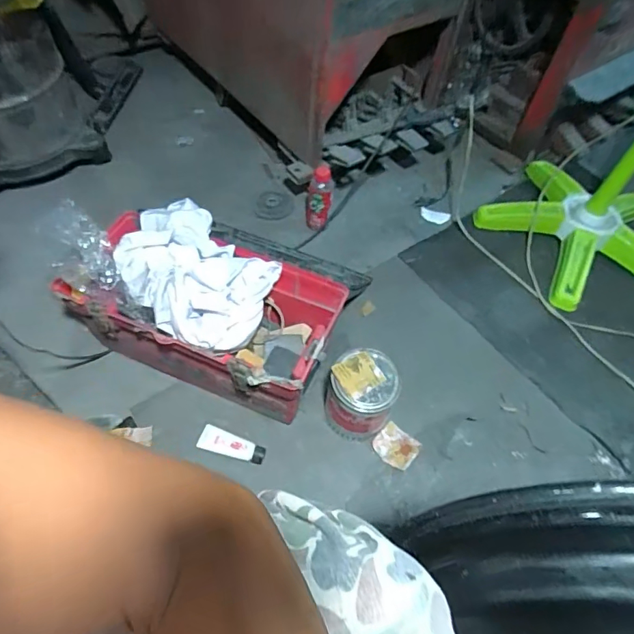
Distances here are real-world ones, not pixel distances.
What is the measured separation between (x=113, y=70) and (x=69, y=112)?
1.649 feet

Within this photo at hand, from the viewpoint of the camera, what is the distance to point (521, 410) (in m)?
0.82

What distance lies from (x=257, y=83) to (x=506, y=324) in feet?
2.45

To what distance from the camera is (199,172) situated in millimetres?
1227

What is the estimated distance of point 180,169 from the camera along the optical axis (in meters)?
1.24

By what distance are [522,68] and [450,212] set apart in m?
0.47

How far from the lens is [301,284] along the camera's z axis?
76.0cm

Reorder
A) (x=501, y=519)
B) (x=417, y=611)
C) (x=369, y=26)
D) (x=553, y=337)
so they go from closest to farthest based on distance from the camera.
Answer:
(x=417, y=611) < (x=501, y=519) < (x=369, y=26) < (x=553, y=337)

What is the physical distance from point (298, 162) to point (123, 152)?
20.16 inches

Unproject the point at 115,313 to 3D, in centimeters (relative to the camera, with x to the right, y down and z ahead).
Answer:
(-30.3, -0.6, 69.5)

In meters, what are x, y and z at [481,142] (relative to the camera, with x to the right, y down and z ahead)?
(0.463, -0.492, 1.301)

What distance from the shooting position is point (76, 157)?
1097mm

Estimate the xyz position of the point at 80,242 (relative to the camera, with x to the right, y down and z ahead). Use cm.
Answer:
(-35.1, -11.0, 68.5)

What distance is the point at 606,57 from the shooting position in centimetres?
105.7

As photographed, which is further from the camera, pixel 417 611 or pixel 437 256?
pixel 437 256

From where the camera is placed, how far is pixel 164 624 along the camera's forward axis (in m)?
0.18

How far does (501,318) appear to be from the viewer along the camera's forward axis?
36.49 inches

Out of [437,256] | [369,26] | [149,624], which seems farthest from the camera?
[437,256]

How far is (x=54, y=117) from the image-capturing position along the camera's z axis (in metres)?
1.02

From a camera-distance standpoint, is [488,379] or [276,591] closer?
[276,591]

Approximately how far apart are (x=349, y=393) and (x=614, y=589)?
42.5 centimetres

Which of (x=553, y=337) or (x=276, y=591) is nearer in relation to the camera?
(x=276, y=591)

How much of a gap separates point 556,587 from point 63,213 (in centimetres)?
76.7
